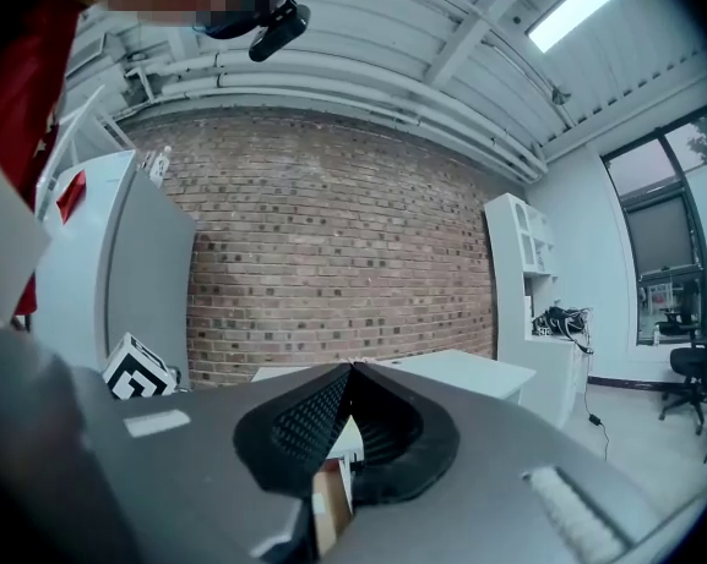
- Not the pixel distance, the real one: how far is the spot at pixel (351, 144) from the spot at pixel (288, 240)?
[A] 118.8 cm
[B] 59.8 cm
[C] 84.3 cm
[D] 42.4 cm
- C
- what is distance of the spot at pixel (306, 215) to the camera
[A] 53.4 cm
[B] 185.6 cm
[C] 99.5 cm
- C
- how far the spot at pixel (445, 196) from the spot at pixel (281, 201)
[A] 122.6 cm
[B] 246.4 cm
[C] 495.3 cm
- A
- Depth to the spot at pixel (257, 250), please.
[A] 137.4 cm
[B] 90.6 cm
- B
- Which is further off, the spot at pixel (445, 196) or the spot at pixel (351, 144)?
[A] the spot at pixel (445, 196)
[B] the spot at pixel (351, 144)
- A
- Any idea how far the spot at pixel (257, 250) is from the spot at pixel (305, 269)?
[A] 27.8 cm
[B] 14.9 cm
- A
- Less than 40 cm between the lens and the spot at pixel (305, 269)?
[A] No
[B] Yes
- A
